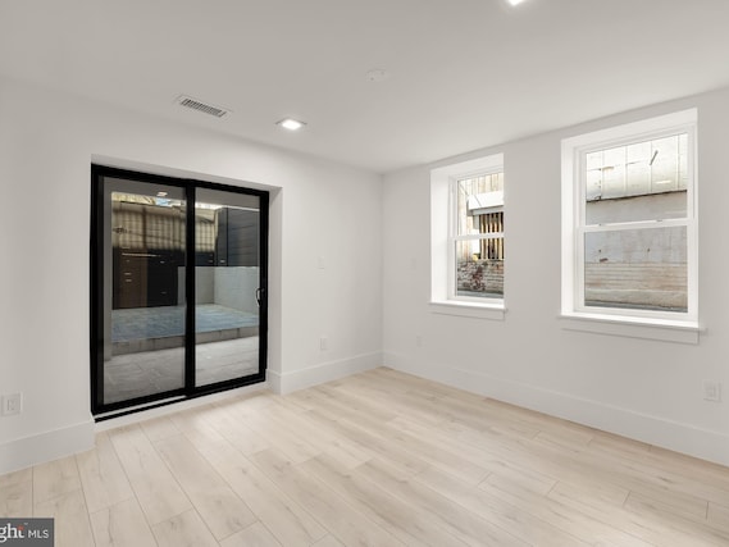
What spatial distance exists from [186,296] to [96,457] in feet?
4.48

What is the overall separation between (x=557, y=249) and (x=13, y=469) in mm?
4160

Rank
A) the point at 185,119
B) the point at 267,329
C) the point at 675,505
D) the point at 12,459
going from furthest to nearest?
the point at 267,329, the point at 185,119, the point at 12,459, the point at 675,505

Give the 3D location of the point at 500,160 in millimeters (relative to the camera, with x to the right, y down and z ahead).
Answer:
(1387, -1148, 3845)

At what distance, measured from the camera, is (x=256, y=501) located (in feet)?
6.88

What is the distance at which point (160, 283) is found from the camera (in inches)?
132

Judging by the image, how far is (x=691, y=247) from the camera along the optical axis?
2723 millimetres

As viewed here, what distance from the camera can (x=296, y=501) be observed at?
2.10 meters

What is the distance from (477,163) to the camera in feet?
13.1

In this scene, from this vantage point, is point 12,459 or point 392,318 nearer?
point 12,459

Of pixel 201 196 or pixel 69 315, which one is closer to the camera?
pixel 69 315

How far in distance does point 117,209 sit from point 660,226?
13.9 feet

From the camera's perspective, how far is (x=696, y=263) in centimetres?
269

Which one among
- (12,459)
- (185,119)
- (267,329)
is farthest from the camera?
(267,329)

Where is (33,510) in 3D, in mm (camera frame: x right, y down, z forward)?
(-1722, 1237, 2045)

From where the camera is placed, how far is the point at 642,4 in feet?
5.46

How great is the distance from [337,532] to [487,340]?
236cm

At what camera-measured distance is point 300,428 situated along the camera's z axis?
9.91ft

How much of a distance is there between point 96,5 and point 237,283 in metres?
2.47

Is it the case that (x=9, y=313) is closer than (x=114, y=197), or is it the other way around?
(x=9, y=313)

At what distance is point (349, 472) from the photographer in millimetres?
2385

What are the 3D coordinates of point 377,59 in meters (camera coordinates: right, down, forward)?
(0.08, -1.21, 2.16)

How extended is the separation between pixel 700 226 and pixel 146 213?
13.7 feet
